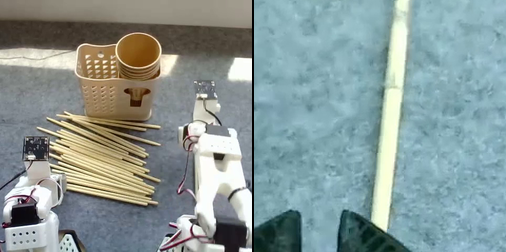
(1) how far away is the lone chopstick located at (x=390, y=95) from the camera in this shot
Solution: roughly 153 millimeters
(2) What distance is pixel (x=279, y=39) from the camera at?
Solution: roughly 153 millimeters
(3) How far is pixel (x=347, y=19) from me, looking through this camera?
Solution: roughly 156 millimeters
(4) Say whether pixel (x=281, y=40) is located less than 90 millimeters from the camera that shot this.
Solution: no
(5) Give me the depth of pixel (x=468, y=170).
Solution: roughly 161 millimeters
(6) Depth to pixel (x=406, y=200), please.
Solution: roughly 159 millimeters
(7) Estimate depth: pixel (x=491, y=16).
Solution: roughly 162 millimeters
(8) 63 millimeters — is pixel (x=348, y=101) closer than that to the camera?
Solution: no
